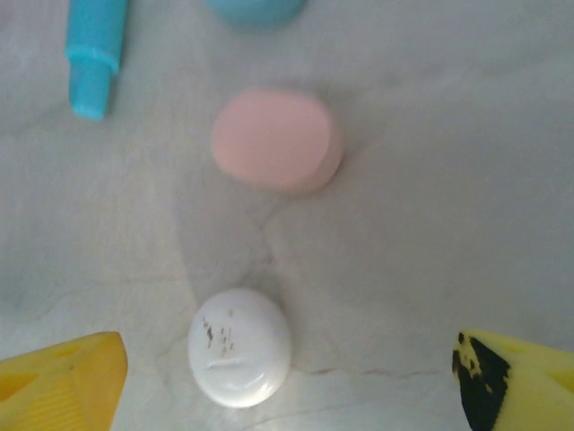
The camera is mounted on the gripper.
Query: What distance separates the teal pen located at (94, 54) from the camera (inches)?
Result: Around 8.5 inches
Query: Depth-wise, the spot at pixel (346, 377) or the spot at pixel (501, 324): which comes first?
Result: The spot at pixel (501, 324)
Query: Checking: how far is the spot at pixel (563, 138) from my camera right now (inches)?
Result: Around 4.8 inches
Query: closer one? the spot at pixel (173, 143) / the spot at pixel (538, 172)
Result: The spot at pixel (538, 172)
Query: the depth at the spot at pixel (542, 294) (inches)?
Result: Around 4.7 inches
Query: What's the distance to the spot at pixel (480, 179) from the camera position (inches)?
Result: Around 5.2 inches
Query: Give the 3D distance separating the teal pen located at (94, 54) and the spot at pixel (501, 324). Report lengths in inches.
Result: Around 10.1 inches
